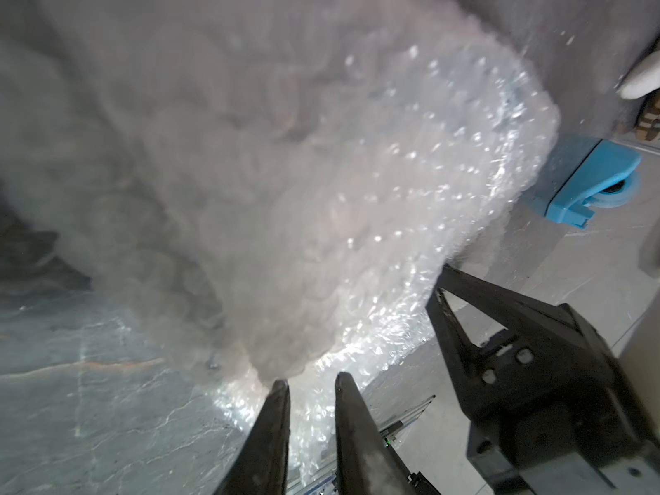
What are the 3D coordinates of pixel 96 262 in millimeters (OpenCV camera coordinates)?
(-61, 4, 69)

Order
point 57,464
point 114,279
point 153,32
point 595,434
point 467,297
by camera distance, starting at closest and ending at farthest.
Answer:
point 153,32, point 114,279, point 57,464, point 595,434, point 467,297

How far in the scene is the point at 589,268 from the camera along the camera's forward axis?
65.1cm

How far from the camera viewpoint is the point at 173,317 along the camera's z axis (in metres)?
0.09

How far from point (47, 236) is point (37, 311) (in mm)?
21

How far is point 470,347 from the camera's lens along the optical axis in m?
0.17

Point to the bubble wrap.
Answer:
(345, 215)

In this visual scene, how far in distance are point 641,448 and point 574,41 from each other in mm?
195

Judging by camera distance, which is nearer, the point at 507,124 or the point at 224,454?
the point at 507,124

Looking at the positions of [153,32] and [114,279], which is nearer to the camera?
[153,32]

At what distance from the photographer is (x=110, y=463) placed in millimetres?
111

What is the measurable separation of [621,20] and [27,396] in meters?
0.36

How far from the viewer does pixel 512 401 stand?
14.4 cm

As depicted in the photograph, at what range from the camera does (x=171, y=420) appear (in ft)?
0.40

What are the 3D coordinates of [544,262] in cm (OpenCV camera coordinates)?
(50.2, 3.2, 68.7)

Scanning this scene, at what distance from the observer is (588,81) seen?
220 millimetres

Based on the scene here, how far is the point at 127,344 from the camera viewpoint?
87mm

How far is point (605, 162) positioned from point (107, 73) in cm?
47.4
